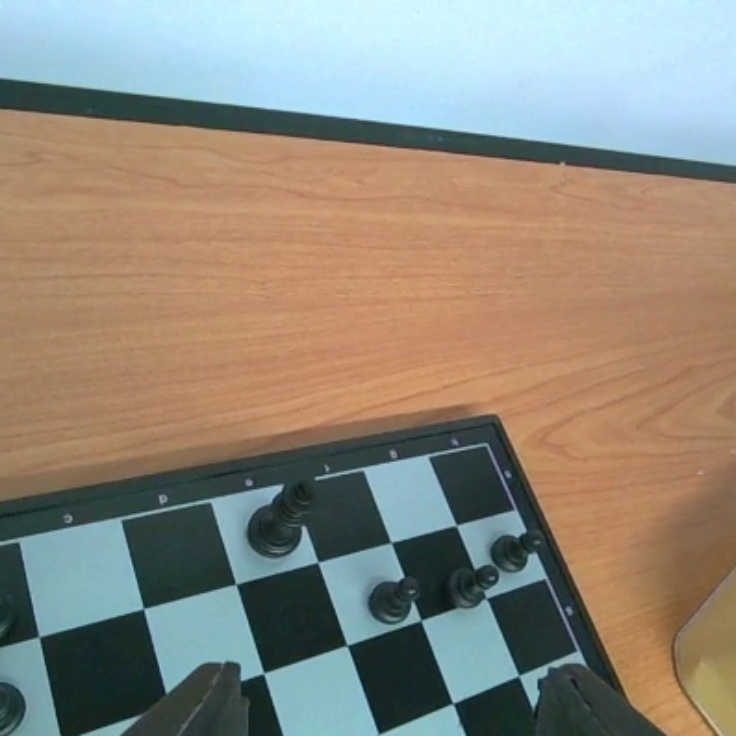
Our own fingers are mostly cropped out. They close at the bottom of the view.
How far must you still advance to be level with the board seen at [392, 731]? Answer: About 0.113 m
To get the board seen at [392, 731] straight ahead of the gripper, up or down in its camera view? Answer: Down
